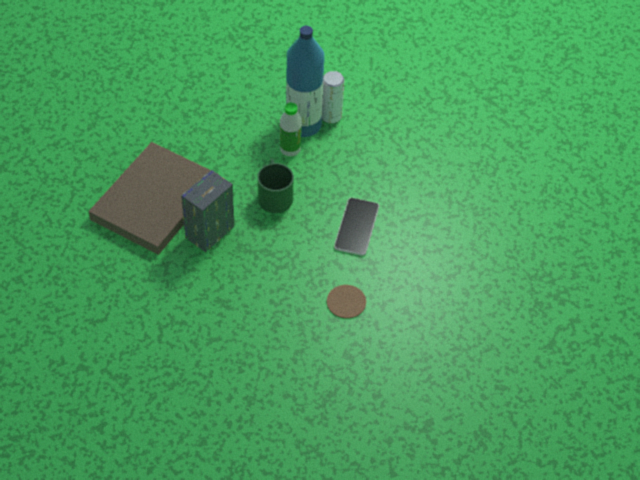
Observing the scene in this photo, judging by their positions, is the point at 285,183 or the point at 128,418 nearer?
the point at 128,418

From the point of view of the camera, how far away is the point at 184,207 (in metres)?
2.642

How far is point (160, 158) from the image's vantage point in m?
2.836

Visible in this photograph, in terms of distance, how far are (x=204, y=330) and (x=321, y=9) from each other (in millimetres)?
1049

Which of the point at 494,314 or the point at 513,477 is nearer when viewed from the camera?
the point at 513,477

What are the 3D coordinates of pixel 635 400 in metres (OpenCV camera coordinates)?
(0.660, 0.336, 2.521)

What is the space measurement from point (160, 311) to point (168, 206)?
0.267 m

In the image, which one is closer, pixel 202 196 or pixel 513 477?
pixel 513 477

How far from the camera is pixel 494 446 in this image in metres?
2.447

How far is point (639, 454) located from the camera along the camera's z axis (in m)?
2.446

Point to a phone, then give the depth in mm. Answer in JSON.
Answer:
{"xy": [356, 226], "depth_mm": 2764}

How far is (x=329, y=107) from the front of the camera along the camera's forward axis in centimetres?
291.6

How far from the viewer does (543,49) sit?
314.5cm

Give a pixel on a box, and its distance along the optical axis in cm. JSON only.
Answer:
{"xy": [208, 210], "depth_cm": 261.6}

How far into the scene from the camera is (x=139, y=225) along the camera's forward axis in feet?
8.908

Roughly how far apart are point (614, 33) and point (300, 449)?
4.853 feet

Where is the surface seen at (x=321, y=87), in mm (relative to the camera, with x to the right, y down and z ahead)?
(4, -358, 2833)

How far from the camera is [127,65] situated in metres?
3.062

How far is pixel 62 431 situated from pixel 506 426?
0.904 m
